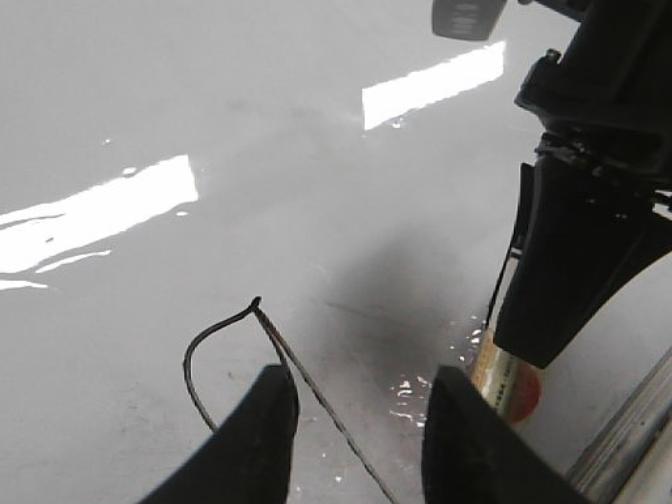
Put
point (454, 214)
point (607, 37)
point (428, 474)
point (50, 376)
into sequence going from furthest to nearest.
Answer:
point (454, 214) → point (50, 376) → point (607, 37) → point (428, 474)

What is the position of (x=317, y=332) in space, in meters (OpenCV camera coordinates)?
(-0.008, 0.035, 0.287)

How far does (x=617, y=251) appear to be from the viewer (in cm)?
22.3

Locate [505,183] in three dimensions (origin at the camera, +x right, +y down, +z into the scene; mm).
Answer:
(102, -41, 384)

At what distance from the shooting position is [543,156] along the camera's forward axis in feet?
0.782

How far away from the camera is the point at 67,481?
0.224 m

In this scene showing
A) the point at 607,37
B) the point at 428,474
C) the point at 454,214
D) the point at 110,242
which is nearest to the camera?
the point at 428,474

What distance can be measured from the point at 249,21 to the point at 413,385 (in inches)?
8.48

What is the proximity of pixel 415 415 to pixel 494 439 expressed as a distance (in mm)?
206

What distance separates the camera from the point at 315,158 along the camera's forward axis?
331 millimetres

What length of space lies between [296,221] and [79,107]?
108 millimetres

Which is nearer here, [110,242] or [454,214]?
[110,242]

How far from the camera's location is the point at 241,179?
1.005 ft

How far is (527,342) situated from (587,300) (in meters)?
0.026

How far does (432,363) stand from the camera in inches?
11.93

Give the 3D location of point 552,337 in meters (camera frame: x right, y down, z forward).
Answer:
(0.079, 0.031, 0.234)

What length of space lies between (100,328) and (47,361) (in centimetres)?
2.1

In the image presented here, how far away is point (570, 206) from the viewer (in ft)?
0.741

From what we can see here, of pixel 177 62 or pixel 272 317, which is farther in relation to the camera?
pixel 177 62

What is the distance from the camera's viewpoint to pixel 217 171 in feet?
0.994

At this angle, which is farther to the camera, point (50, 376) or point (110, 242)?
point (110, 242)

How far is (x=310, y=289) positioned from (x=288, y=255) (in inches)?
0.75

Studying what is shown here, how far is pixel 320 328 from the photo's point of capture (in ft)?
0.947
